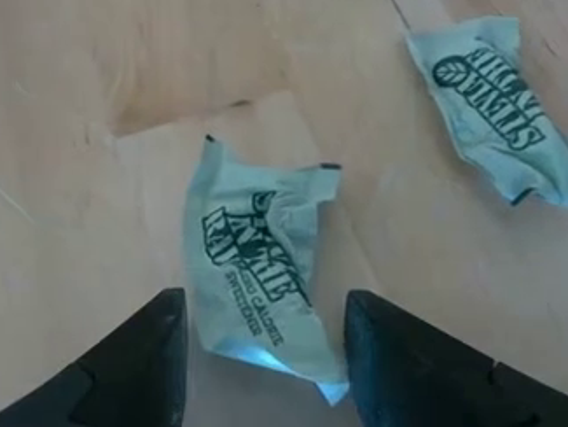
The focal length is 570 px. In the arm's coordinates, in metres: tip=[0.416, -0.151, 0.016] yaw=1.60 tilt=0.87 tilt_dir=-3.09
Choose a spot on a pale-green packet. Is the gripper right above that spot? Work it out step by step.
Pale-green packet: pixel (261, 259)
Where the gripper would land: (268, 314)
Error right in the image ≈ -0.001 m
Error up in the image ≈ 0.009 m
Image right, in the arm's axes = (cos(yaw), sin(yaw)) = (cos(1.60), sin(1.60)) = (-0.029, 1.000)
Image up, in the arm's axes = (-sin(yaw), cos(yaw)) = (-1.000, -0.029)
Move = error right * image right + error up * image up = -0.001 * (-0.029, 1.000) + 0.009 * (-1.000, -0.029) = (-0.009, -0.001) m
Target = tip + move = (0.416, -0.151) + (-0.009, -0.001) = (0.407, -0.152) m
Distance to move = sqrt((-0.009)^2 + (-0.001)^2) = 0.009 m
Lined up (within 0.02 m)? 0.009 < 0.02, so yes
